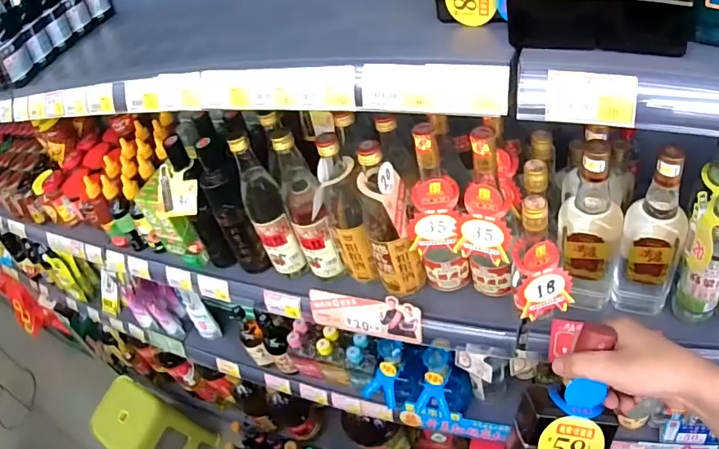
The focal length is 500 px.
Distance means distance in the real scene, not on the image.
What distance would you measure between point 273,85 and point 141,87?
205mm

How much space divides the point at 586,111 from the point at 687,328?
0.440m

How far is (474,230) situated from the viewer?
61.1 cm

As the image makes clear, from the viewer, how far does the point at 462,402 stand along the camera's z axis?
3.022 feet

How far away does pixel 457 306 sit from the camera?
0.722m

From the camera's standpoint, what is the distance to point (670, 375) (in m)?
0.308

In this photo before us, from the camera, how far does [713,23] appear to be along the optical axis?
0.339m

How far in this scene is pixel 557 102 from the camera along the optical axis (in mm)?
366

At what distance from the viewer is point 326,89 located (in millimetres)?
460

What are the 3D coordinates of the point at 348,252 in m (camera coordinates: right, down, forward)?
(-0.017, 0.040, 0.729)

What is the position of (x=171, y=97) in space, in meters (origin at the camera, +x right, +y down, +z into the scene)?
(-0.227, -0.142, 0.549)

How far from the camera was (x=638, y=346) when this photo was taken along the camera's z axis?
12.95 inches

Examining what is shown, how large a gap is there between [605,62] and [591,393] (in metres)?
0.271

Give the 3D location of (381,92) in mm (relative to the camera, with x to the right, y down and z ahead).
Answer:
(17, -117, 439)

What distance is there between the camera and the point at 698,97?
1.028 feet
